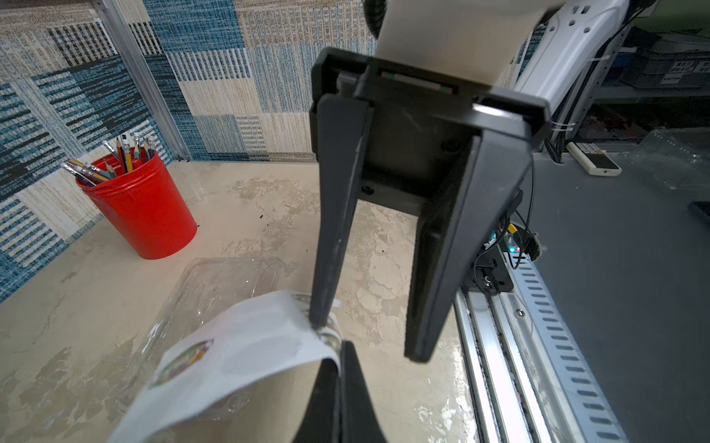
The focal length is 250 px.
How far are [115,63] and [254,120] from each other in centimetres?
32.9

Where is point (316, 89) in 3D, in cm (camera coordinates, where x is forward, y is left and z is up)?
(11.7, 1.3, 5.5)

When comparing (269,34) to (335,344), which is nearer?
(335,344)

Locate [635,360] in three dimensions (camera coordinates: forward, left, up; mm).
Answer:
(282, -332, -156)

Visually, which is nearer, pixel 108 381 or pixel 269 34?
pixel 108 381

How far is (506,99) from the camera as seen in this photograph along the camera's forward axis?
0.10m

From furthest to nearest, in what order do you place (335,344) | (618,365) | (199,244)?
1. (199,244)
2. (618,365)
3. (335,344)

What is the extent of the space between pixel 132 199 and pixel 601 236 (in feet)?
2.46

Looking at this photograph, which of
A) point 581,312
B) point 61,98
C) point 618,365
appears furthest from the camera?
point 61,98

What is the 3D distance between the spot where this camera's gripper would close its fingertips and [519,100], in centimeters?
11.8

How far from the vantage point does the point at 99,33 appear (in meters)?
0.56

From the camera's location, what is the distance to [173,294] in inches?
15.00

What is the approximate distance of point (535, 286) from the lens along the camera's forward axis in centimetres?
35.6

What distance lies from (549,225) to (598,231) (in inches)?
2.79

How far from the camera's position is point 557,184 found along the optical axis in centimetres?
52.0

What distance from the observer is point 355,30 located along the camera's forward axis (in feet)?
1.72

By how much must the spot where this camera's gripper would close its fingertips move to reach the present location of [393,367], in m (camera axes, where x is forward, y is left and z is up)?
(0.198, -0.060, -0.119)

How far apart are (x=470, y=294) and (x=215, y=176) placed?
62.4cm

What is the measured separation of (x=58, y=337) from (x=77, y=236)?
0.877ft

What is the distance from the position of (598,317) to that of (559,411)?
0.14 meters

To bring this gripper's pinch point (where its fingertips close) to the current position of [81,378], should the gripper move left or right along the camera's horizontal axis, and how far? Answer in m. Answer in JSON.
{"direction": "left", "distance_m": 0.325}

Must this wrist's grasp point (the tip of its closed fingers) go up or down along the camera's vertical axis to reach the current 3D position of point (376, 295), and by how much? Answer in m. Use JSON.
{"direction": "down", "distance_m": 0.061}

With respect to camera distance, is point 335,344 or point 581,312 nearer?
point 335,344

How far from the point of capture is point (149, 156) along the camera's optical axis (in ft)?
1.32

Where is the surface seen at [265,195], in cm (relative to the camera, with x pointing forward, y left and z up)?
(56.8, 17.7, 4.1)

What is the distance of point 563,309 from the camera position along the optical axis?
0.33 meters

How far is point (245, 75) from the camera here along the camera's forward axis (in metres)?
0.61
